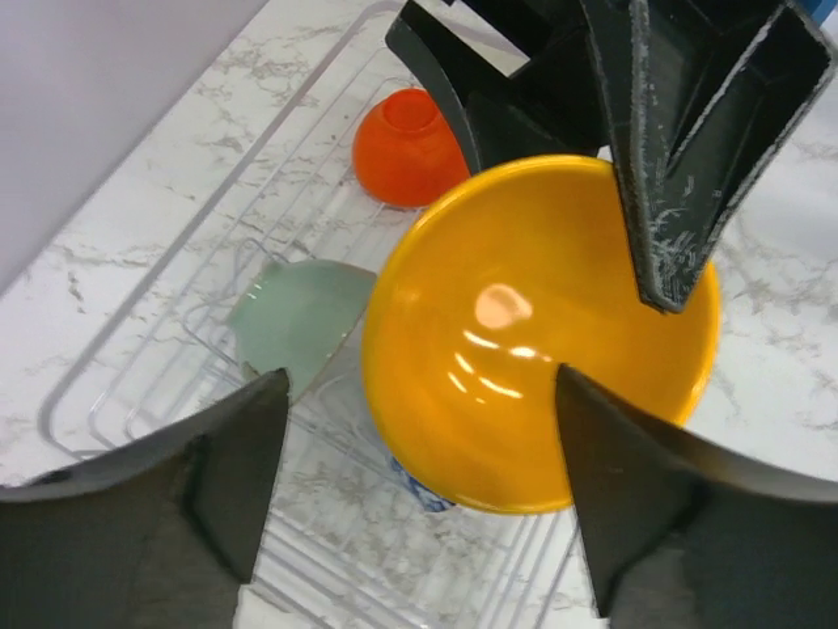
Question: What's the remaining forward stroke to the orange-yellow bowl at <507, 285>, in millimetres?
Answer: 38

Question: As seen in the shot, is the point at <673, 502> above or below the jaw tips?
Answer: below

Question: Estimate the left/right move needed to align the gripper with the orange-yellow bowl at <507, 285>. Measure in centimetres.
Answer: 2.9 right

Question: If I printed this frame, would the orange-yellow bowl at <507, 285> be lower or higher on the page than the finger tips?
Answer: higher

